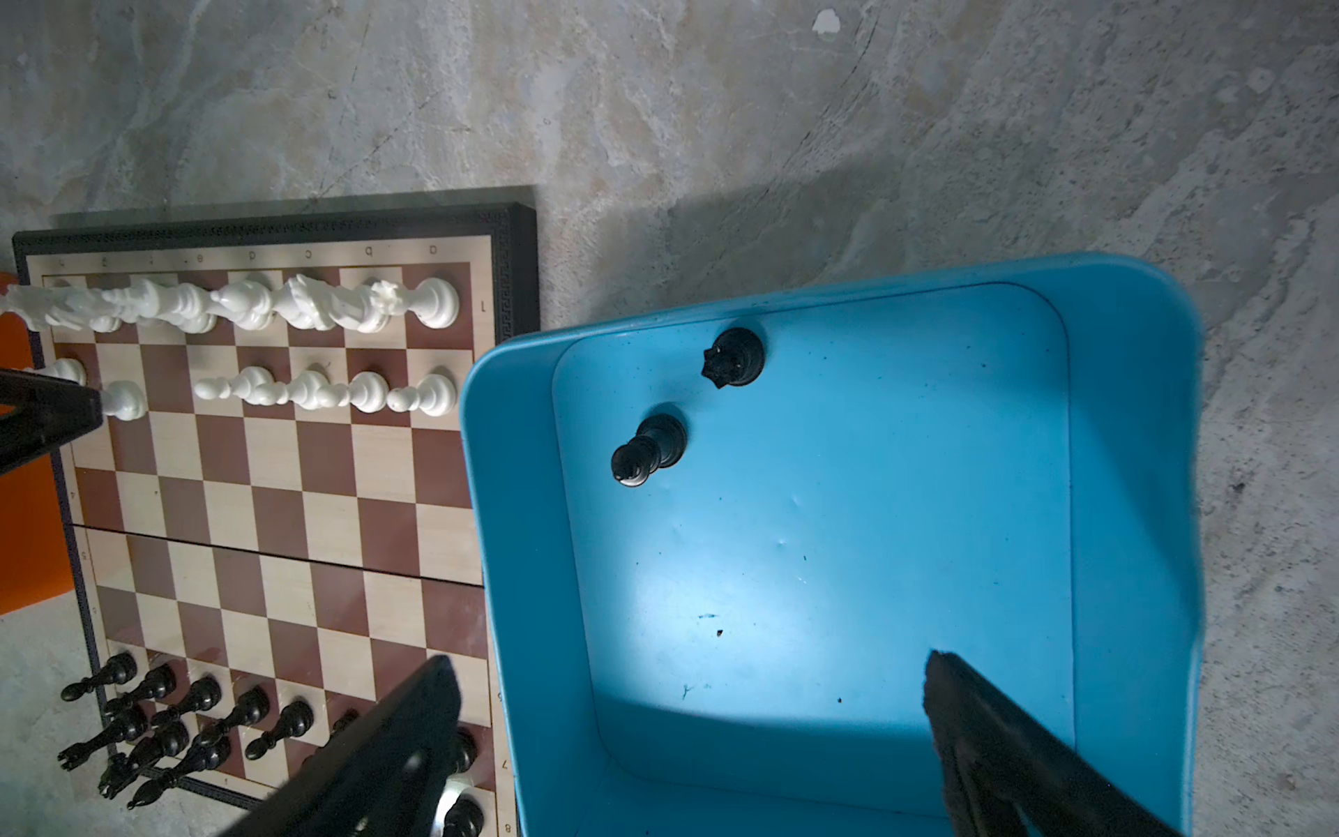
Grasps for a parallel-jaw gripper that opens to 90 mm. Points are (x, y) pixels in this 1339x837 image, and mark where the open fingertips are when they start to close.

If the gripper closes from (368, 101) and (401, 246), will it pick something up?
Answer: No

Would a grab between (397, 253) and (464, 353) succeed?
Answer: Yes

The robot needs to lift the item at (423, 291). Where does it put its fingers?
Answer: [[405, 233], [457, 372]]

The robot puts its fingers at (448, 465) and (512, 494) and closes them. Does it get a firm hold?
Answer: No

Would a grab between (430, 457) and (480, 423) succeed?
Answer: No

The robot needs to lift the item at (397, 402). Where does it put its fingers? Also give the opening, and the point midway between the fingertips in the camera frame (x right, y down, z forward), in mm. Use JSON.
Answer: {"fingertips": [[418, 346], [444, 443]], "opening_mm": 37, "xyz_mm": [-102, -6, 187]}

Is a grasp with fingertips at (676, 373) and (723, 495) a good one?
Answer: No

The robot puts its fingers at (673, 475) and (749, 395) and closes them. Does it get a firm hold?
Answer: No

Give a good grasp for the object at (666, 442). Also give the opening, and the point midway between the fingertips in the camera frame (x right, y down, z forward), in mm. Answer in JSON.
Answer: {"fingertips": [[609, 483], [702, 412]], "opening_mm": 44, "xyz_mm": [-12, 12, 171]}

